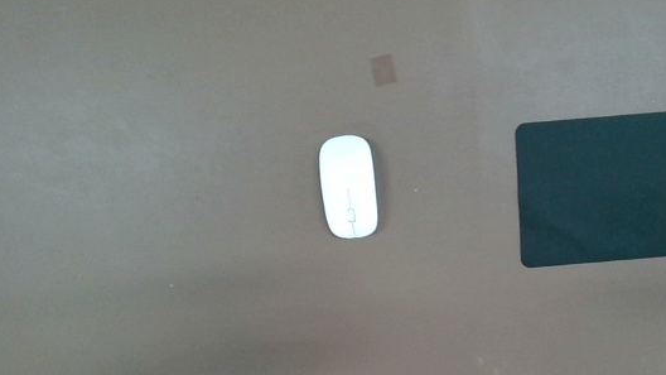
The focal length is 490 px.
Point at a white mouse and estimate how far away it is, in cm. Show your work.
Pixel: (347, 159)
Opposite edges: (343, 135), (353, 237)
Size in the image = √((353 − 343)² + (237 − 135)²) = 102 px
Physical size ≈ 11.2 cm
Depth = focal length × physical size ÷ size in the image = 490 × 11.2 ÷ 102 = 53.8 cm
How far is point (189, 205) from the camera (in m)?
0.55
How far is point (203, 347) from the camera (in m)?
0.59
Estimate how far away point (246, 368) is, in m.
0.59
